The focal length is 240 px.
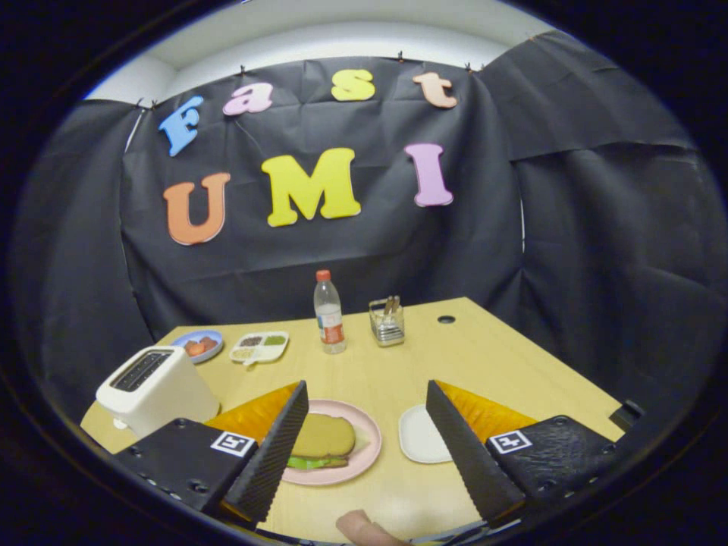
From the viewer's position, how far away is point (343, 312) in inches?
38.90

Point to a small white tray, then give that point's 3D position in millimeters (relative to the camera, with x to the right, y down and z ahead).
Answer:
(418, 435), at (81, 285, 284)

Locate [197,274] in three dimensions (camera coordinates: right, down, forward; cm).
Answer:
(-69.7, 0.1, 84.6)

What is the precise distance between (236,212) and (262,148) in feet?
1.065

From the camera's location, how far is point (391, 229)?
37.20 inches

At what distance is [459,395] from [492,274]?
1026mm

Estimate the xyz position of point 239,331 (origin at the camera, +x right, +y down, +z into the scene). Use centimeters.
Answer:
(-43.7, 22.8, 75.0)

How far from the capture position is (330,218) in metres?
0.926

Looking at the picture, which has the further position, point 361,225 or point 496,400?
point 361,225

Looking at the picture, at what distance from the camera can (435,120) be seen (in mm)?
844

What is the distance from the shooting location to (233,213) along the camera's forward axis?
0.852m

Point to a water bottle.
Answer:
[330,312]

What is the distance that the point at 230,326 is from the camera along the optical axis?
0.784 metres

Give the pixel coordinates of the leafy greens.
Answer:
(316, 463)

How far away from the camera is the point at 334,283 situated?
0.965m

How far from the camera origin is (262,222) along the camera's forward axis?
884 mm

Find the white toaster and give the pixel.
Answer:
(154, 386)

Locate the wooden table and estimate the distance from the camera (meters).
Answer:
(399,364), 0.519 meters

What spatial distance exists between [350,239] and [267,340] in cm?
53.3

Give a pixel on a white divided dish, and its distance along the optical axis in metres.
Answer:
(258, 346), 0.616 metres

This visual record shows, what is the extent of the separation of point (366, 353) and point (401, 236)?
0.565m

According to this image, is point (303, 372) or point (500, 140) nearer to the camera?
point (303, 372)

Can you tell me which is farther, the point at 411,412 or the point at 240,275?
the point at 240,275
